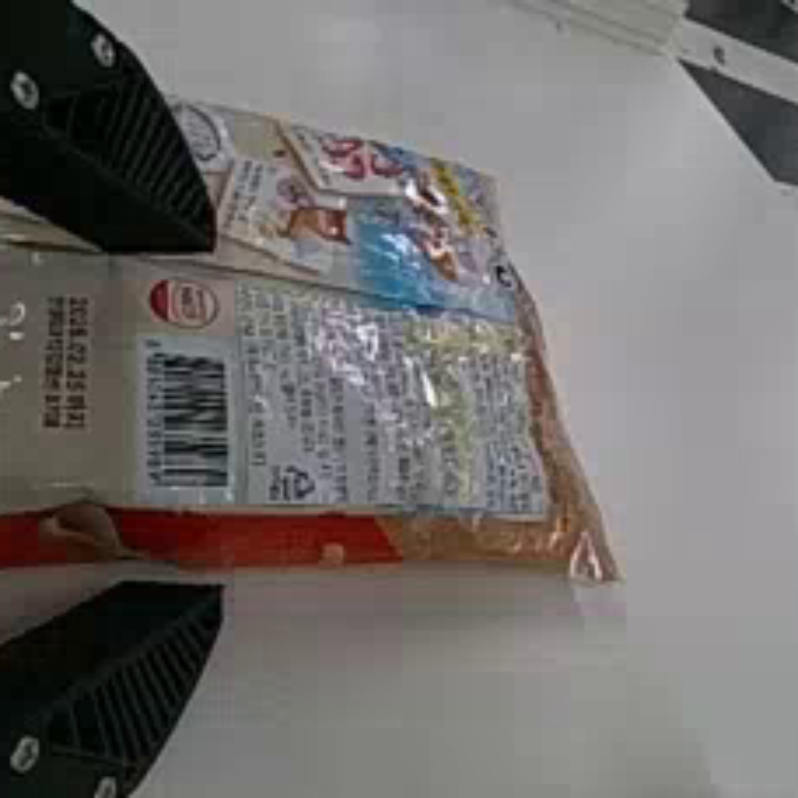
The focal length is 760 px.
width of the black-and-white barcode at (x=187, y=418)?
It measures about 1.8 cm.
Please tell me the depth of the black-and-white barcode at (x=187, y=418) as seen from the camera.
The black-and-white barcode at (x=187, y=418) sits about 16.9 cm away.
